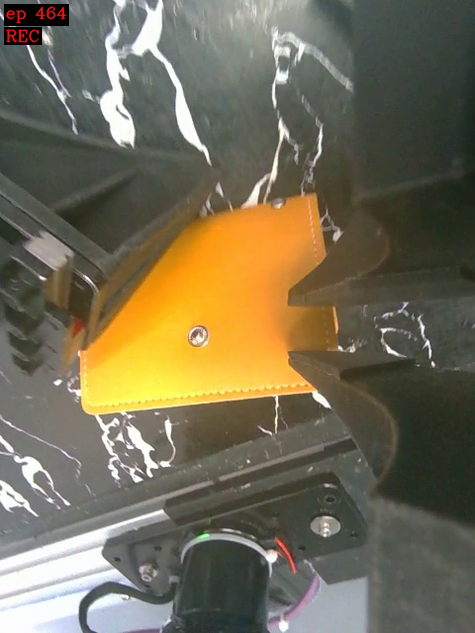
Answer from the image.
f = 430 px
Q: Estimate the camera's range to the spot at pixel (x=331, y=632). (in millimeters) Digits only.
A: 368
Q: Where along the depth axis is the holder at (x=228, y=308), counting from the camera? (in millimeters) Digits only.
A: 170
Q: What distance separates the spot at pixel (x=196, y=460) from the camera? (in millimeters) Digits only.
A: 276
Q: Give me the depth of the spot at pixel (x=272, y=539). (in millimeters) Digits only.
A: 293
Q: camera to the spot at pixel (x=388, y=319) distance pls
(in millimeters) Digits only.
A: 212
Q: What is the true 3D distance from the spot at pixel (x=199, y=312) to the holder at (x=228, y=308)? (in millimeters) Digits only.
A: 12
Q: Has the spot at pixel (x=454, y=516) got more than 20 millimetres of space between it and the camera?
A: Yes
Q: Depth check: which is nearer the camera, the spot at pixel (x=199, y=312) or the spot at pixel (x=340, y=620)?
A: spot at pixel (x=199, y=312)
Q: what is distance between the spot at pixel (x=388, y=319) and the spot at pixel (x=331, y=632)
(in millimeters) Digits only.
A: 318
